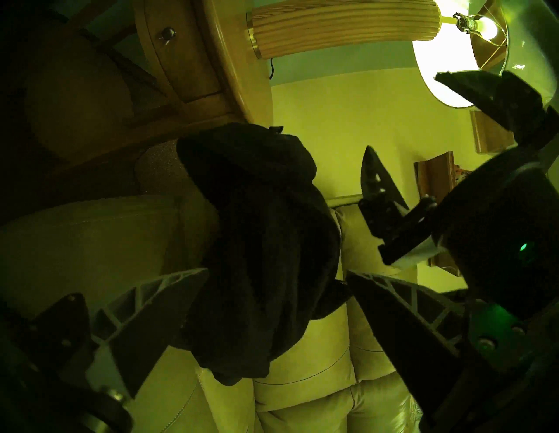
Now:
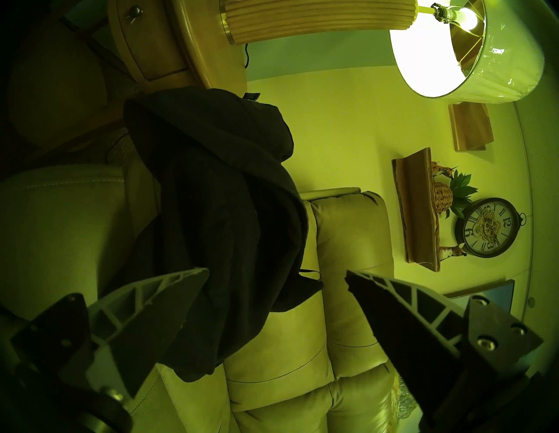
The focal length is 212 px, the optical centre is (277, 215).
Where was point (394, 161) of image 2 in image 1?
[416, 164]
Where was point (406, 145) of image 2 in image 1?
[427, 148]
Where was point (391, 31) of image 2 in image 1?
[414, 42]
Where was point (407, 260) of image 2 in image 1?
[429, 265]
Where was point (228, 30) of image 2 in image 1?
[255, 45]
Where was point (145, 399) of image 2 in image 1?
[186, 405]
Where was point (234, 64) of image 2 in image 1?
[261, 79]
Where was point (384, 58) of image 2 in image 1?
[404, 60]
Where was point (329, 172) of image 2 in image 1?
[350, 175]
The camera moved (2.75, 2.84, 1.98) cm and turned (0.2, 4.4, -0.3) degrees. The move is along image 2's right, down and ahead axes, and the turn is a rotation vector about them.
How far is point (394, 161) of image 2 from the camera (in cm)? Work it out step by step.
In image 1: (416, 164)
Lens distortion: too large to triangulate
Depth ≈ 116.4 cm
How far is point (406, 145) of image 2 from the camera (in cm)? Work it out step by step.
In image 1: (427, 148)
Lens distortion: too large to triangulate
Depth ≈ 116.2 cm
